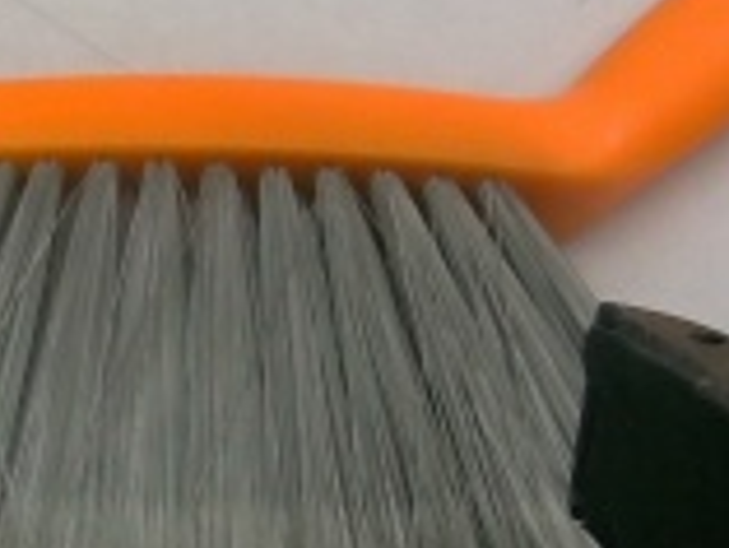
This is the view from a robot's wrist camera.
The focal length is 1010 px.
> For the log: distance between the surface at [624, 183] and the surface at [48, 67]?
around 9.6cm
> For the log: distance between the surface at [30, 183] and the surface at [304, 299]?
around 4.2cm
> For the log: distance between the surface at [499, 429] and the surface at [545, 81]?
around 8.9cm
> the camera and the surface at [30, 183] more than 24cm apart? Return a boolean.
false
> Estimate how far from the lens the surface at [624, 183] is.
around 16.1cm
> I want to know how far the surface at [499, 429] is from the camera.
around 11.6cm
